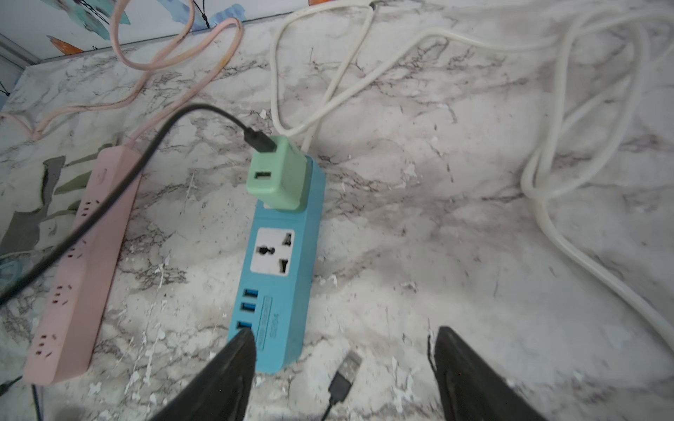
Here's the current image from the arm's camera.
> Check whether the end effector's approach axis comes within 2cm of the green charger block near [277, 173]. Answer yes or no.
No.
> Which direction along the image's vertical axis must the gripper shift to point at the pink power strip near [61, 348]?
Down.
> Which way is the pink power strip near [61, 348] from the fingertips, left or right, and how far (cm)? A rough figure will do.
25cm left.
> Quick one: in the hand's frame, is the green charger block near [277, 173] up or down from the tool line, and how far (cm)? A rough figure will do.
4cm up.
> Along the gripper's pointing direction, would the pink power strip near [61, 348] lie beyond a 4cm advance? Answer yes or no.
Yes.
